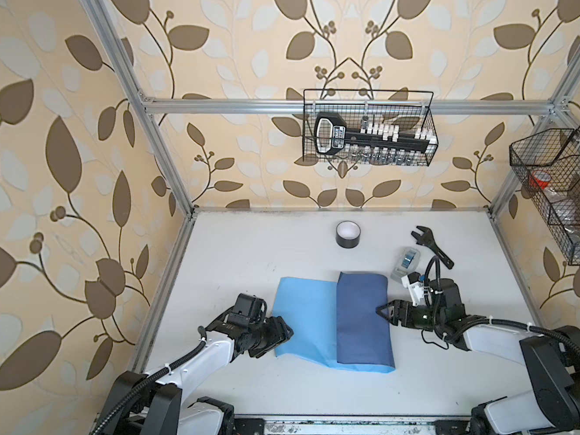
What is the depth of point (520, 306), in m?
0.980
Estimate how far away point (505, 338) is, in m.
0.558
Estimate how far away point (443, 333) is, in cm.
69.9
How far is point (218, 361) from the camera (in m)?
0.578
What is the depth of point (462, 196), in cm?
120.9
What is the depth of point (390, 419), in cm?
78.0
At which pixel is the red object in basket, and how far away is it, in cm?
(539, 180), 81.4 cm
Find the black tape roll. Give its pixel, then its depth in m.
(347, 233), 1.146 m
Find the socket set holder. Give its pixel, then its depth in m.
(370, 143), 0.872 m
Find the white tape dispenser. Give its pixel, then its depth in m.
(408, 260), 1.021 m
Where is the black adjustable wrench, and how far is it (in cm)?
(425, 236), 113.1 cm
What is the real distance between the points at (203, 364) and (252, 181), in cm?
77.0
